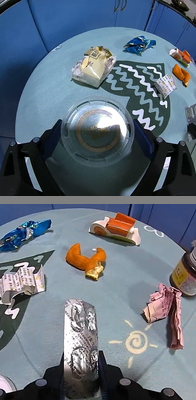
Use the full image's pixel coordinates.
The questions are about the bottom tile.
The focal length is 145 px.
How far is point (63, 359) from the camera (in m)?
0.095
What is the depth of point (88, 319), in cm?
11.0
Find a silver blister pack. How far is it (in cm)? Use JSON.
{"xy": [80, 328], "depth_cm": 10.5}
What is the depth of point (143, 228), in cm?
21.9
